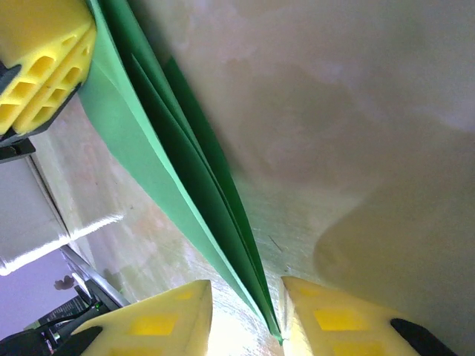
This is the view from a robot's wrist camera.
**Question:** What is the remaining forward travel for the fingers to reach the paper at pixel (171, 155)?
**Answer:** 3 centimeters

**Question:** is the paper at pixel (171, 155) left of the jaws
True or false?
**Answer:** true

